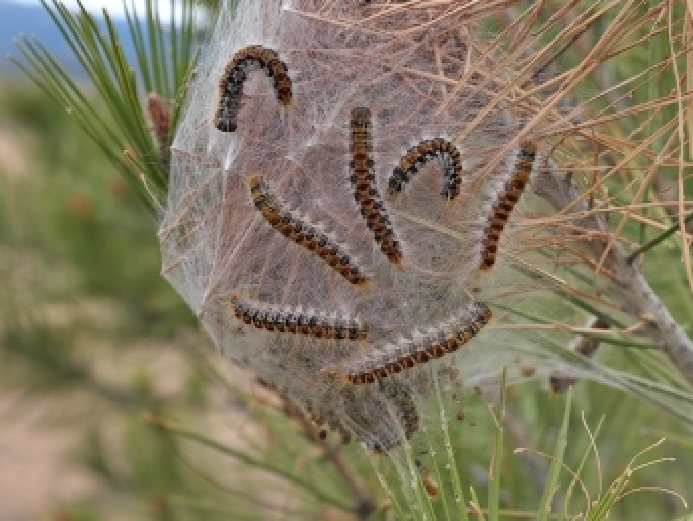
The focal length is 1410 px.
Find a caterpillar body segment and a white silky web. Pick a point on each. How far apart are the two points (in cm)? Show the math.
Caterpillar body segment: at (369, 185), depth ≈ 33.1 cm
White silky web: at (306, 161), depth ≈ 34.6 cm
Difference in the image plane ≈ 1.7 cm
Depth difference = 34.6 - 33.1 = 1.5 cm
Distance = √(difference in the image plane² + depth difference²) = √(1.7² + 1.5²) = 2.3 cm
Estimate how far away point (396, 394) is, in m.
0.346
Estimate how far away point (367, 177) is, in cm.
33.1
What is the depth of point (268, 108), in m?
0.345
